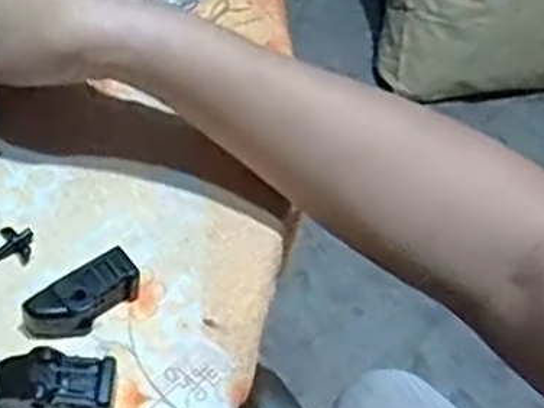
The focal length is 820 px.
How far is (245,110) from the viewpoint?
1.165 feet

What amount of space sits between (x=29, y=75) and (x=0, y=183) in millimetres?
66

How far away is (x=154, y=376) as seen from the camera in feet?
1.125

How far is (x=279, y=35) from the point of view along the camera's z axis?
488 millimetres

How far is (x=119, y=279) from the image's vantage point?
1.134 feet

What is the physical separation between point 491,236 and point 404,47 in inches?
50.97

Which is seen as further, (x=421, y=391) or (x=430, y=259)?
(x=421, y=391)

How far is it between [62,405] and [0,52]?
6.04 inches

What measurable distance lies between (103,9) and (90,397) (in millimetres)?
160

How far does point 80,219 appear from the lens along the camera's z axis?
1.259 ft

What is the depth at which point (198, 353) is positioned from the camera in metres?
0.353

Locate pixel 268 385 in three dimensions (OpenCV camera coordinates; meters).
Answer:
(-0.004, 0.135, 0.624)

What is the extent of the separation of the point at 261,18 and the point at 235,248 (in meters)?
0.168

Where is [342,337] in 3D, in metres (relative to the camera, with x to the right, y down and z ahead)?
(0.101, 0.197, 1.246)

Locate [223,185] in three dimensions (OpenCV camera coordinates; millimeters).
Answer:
(-25, -9, 414)

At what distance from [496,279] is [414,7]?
1.286m

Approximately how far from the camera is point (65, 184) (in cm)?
39.5

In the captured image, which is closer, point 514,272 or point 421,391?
point 514,272

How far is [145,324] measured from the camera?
356 mm

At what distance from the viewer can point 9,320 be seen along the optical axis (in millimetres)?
347
